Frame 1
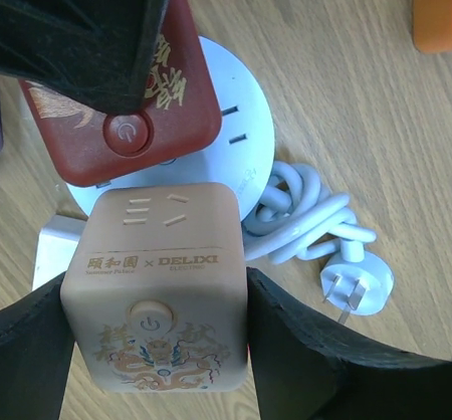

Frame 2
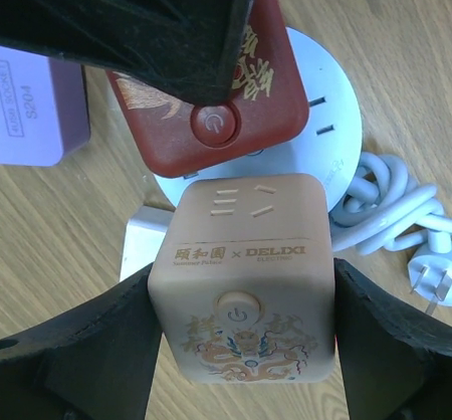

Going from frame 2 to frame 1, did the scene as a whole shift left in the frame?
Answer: yes
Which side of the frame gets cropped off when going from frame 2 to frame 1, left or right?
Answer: left
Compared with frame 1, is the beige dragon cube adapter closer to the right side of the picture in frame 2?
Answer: yes
